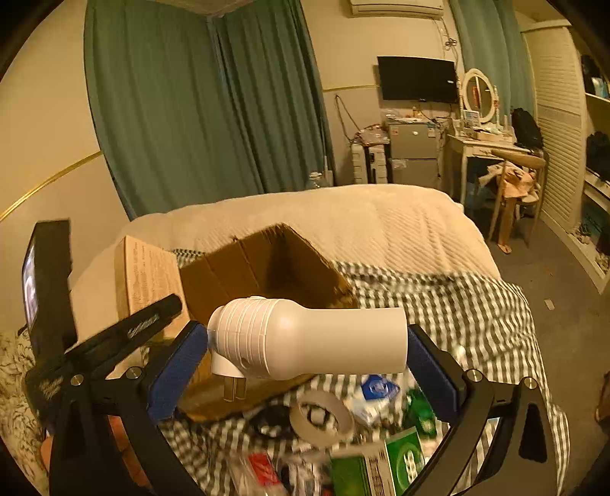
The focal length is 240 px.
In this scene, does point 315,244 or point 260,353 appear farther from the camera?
point 315,244

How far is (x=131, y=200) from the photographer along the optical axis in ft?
3.397

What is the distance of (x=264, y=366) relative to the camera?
0.095 metres

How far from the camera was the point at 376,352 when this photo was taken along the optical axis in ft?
0.295

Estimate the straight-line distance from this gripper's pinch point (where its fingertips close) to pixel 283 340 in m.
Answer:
0.035

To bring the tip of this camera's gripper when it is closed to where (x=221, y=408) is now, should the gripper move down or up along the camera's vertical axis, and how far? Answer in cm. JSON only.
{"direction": "down", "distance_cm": 16.4}

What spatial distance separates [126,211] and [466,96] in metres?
2.712

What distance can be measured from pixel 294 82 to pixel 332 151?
2.648 ft

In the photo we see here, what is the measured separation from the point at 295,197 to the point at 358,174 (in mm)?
1268

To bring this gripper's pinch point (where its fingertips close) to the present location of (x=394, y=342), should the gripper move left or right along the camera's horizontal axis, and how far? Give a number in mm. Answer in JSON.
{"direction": "right", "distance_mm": 36}

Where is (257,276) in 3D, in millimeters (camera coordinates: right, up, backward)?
(-94, -42, -461)

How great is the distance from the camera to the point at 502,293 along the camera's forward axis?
0.320m

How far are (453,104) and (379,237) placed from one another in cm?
206.1

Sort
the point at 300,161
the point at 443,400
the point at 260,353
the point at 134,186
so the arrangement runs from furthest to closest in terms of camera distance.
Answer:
1. the point at 300,161
2. the point at 134,186
3. the point at 260,353
4. the point at 443,400

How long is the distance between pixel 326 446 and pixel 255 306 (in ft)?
0.793

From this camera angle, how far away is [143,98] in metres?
0.967

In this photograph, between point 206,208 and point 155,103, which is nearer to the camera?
point 206,208

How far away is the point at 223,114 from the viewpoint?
1877 millimetres

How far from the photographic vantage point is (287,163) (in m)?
2.365

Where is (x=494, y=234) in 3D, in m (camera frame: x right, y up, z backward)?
(1.480, 0.170, -1.393)

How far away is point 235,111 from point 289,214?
205.4 centimetres

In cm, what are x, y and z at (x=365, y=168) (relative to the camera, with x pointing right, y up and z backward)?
(48.2, 70.2, -175.1)

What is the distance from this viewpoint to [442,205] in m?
0.519

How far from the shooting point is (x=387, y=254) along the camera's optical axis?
492mm

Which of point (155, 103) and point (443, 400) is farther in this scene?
point (155, 103)

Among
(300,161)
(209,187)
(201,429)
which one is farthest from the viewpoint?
(300,161)

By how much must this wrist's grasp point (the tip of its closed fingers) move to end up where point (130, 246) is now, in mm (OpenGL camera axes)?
(-174, 46, -57)
